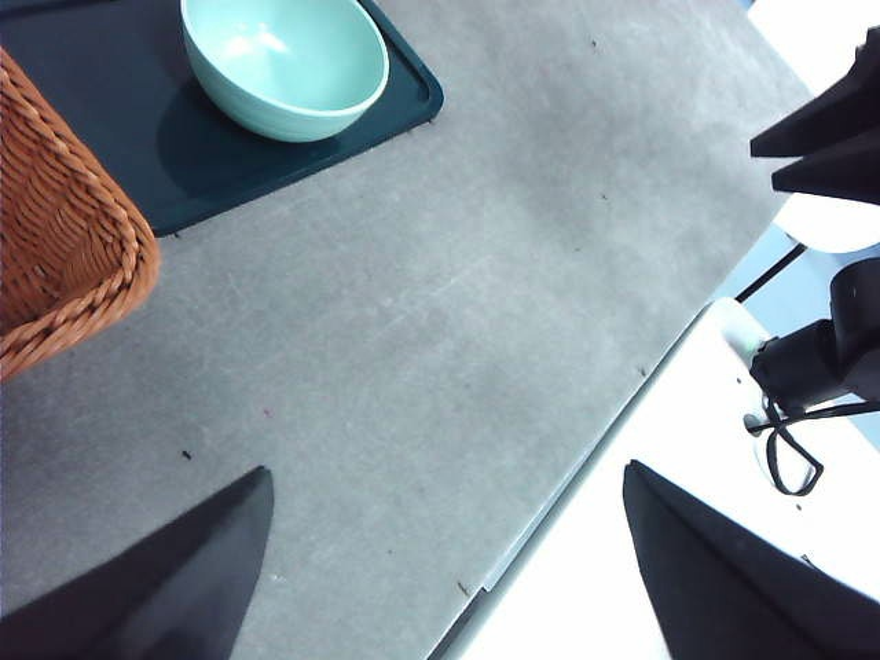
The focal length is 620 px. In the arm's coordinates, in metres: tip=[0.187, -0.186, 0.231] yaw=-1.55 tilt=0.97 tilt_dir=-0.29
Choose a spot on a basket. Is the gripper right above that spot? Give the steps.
Basket: pixel (77, 246)
Going straight down, the gripper lands at: (268, 614)
Gap right in the picture ~ -0.112 m
Gap up in the picture ~ 0.139 m
Picture right, in the arm's axes = (cos(yaw), sin(yaw)) = (cos(-1.55), sin(-1.55)) = (0.021, -1.000)
Picture up, in the arm's axes = (-sin(yaw), cos(yaw)) = (1.000, 0.021)
Move = gap right * picture right + gap up * picture up = -0.112 * (0.021, -1.000) + 0.139 * (1.000, 0.021) = (0.137, 0.115) m
New position = tip + move = (0.187, -0.186) + (0.137, 0.115) = (0.324, -0.071) m
Distance to move = sqrt(0.137**2 + 0.115**2) = 0.179 m
Lined up (within 0.02 m)? 0.179 >= 0.02, so no
